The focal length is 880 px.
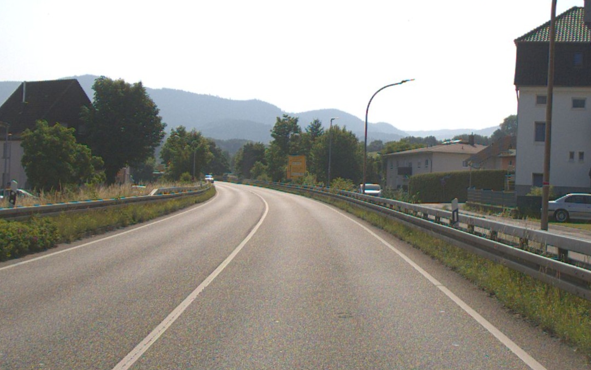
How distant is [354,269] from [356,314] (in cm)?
530

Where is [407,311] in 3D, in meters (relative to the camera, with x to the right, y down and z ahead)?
(1.33, 1.44, 10.46)

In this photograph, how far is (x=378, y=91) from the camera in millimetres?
46275

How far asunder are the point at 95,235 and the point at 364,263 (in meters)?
10.2

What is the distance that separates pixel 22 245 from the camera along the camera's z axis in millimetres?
17754

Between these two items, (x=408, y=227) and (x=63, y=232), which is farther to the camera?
(x=408, y=227)

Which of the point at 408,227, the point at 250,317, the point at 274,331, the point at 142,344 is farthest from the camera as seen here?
the point at 408,227

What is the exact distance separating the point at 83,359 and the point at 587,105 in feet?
168

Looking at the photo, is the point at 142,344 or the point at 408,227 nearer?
the point at 142,344

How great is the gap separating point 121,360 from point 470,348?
3215 mm

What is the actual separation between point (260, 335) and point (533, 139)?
162 ft

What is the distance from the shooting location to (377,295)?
12138 millimetres

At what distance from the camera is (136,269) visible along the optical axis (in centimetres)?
1570

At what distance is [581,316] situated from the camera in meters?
8.86

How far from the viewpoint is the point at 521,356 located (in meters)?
7.86

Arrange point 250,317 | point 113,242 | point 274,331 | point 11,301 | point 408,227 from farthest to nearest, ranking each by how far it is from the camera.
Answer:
point 408,227, point 113,242, point 11,301, point 250,317, point 274,331

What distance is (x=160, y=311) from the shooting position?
10585 mm

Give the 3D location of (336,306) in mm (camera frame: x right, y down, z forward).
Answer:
(517, 1461, 11080)

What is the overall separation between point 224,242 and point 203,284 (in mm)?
8966

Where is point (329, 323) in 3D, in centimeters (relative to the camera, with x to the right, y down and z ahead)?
(38, 144, 963)

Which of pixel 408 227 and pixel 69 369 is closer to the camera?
pixel 69 369

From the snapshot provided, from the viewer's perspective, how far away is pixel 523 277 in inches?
471

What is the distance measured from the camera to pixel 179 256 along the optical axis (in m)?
18.4
